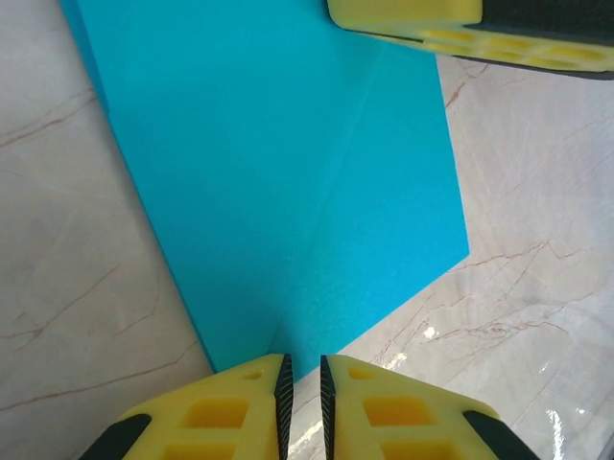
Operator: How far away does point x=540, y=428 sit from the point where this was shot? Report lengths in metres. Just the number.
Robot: 0.180
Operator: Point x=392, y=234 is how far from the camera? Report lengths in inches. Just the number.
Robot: 4.3
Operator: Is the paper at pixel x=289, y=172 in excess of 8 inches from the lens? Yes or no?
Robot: No
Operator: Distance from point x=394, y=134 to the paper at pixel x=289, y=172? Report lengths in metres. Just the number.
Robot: 0.037
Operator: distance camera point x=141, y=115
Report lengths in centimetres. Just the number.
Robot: 7.0
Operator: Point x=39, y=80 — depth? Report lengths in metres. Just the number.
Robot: 0.062
